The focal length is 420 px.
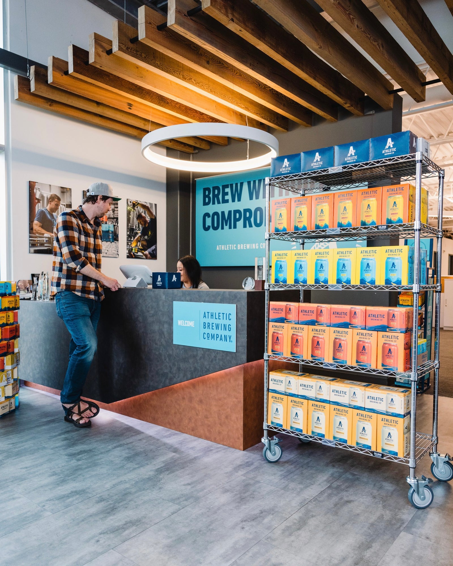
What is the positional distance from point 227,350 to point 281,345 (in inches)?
14.9

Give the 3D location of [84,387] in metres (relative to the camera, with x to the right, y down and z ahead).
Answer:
(-1.26, 0.93, 3.76)

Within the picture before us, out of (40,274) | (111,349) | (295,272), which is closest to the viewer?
(295,272)

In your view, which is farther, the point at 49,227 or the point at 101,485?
the point at 49,227

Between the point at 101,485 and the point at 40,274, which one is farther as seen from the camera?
the point at 40,274

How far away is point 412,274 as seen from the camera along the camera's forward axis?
7.61 feet

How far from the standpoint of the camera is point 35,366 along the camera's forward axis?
4.23 meters

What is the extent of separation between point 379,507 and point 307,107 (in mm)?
4144

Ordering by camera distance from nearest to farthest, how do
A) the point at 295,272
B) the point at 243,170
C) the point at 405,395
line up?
the point at 405,395, the point at 295,272, the point at 243,170

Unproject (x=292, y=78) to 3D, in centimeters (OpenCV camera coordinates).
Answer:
(68, -213, 440)

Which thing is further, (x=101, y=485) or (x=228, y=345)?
(x=228, y=345)

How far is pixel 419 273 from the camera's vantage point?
223 cm

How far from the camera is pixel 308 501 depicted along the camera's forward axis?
2117mm

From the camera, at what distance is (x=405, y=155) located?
2.23m

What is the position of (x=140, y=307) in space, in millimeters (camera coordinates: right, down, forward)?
(-683, 193, 3363)

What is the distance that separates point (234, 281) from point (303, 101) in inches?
102

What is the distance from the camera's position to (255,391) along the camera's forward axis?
287 cm

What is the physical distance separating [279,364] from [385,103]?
10.5 ft

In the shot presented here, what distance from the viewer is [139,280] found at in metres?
3.66

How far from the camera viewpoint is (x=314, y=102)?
15.4 feet

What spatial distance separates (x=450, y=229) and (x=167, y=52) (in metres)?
22.8

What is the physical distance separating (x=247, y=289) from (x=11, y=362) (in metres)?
2.17

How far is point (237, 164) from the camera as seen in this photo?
462cm
